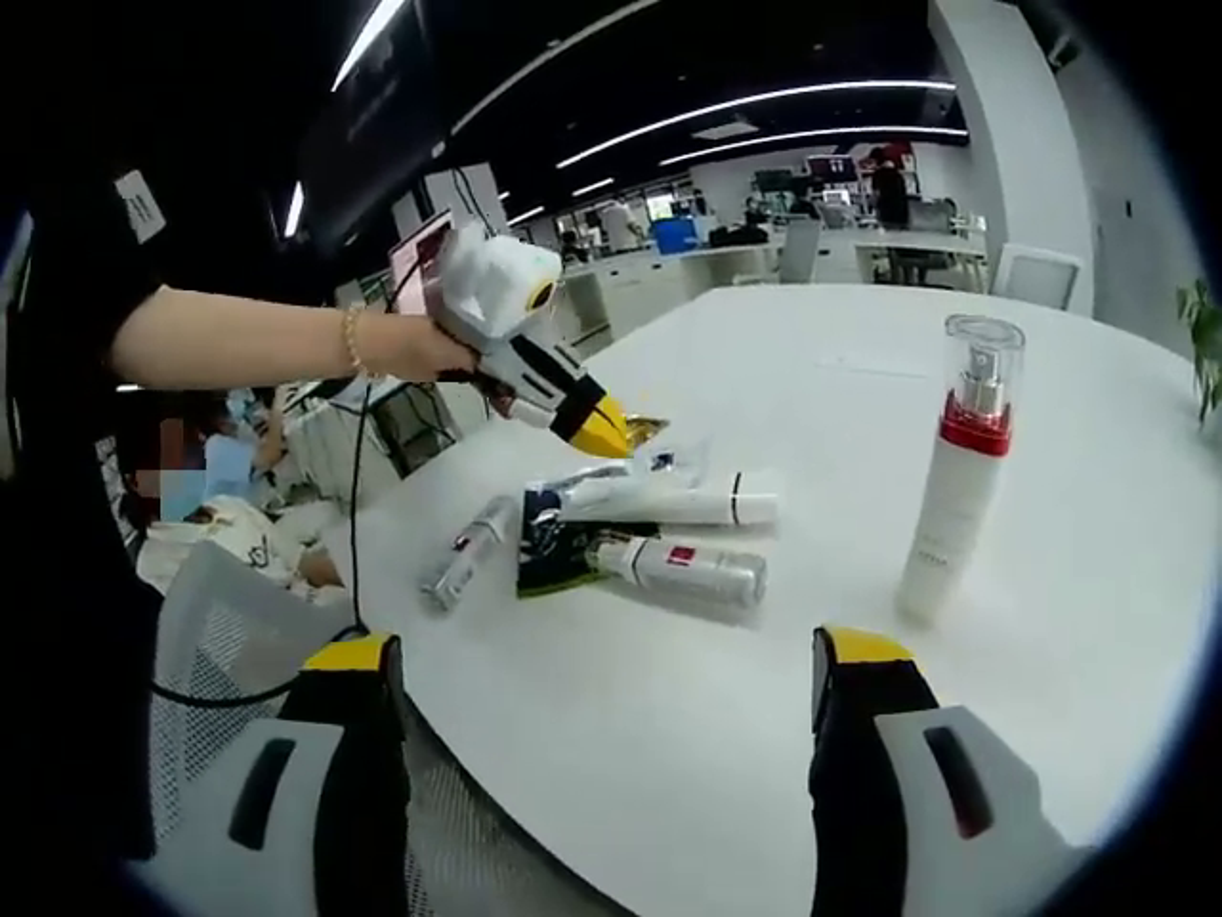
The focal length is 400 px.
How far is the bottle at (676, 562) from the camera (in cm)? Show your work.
Actual span ≈ 3.3 cm
Opposite edges: (671, 594), (680, 543)
Span in the image = √((680 - 671)² + (594 - 543)²) = 52 px
Distance from the camera = focal length × actual span / span in the image = 400 × 3.3 / 52 = 25.4 cm
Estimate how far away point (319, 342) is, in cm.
24.2
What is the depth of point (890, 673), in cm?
6.4
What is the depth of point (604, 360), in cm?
76.0
